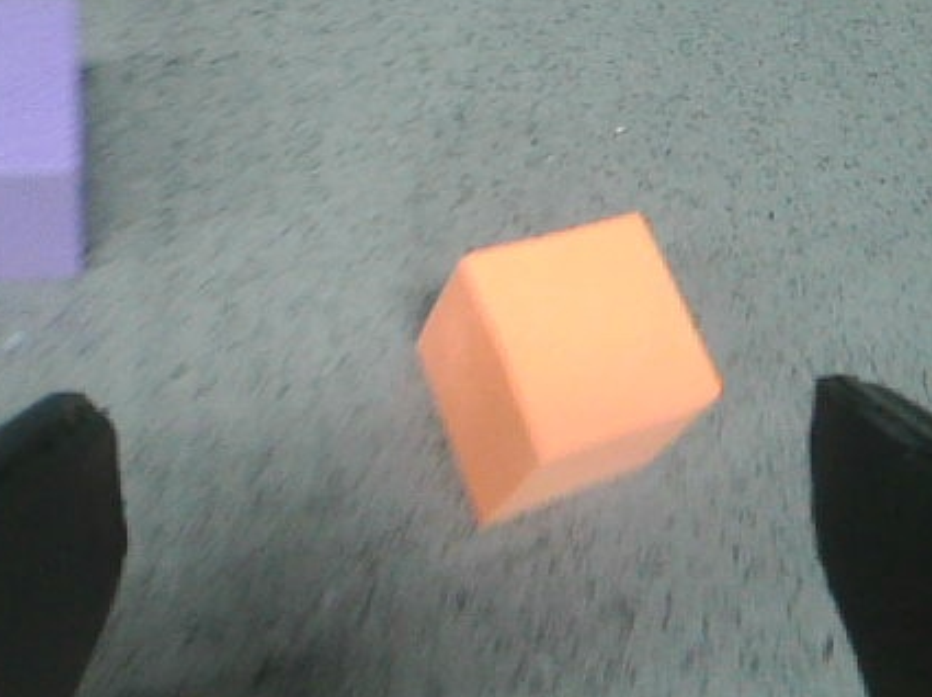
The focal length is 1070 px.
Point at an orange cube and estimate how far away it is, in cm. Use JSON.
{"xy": [564, 358], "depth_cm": 28.8}
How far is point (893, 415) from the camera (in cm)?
9.5
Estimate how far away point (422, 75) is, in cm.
40.8
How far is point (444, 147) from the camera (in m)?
0.39
